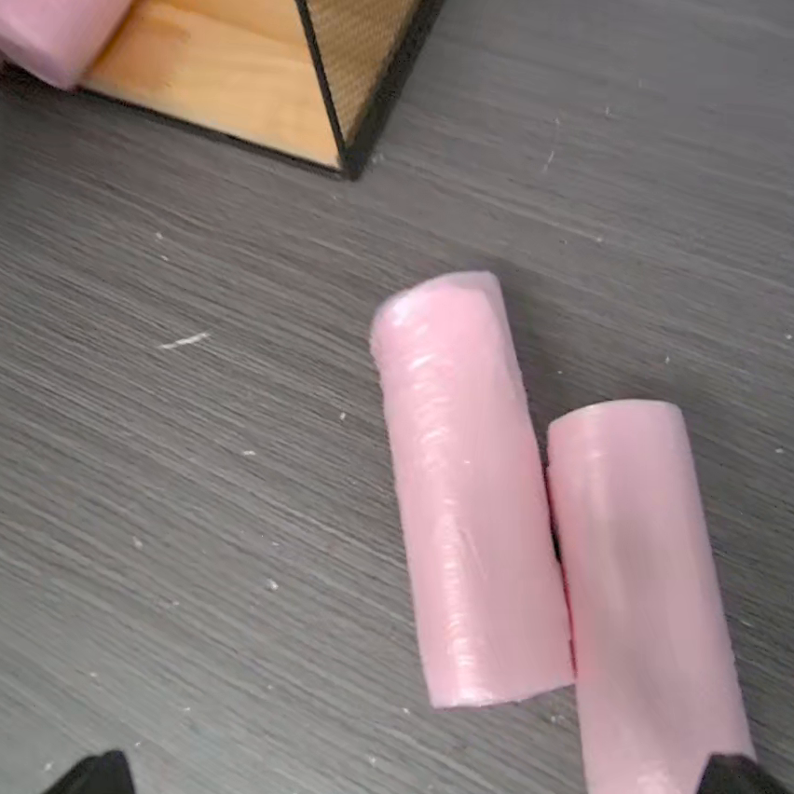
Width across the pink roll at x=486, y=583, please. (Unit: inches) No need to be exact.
about 2 in
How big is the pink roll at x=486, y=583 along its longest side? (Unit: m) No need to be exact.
about 0.14 m
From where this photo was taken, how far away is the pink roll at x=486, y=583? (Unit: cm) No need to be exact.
about 20 cm
